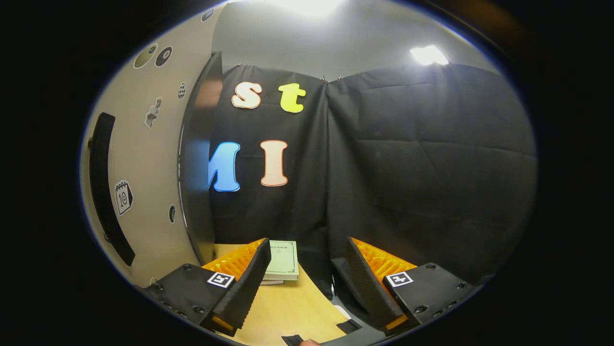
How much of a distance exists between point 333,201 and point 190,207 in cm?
68.9

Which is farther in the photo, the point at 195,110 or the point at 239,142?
the point at 239,142

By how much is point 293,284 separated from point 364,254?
521mm

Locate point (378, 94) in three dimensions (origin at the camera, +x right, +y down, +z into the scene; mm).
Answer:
(377, -494, 639)

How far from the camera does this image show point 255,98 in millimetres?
751

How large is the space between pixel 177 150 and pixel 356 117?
811 mm

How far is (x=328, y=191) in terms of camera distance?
0.846m

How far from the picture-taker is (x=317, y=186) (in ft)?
2.882

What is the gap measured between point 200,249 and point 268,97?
0.907 metres

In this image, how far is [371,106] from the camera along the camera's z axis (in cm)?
67.8

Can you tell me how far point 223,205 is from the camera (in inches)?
28.30

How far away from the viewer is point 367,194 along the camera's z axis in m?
0.738

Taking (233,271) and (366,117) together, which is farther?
(366,117)

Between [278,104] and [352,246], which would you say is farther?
[278,104]

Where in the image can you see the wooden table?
(288, 307)

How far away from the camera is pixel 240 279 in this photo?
67mm

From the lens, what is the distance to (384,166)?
655mm

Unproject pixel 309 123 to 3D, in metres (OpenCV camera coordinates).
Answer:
(0.011, -0.363, 0.877)
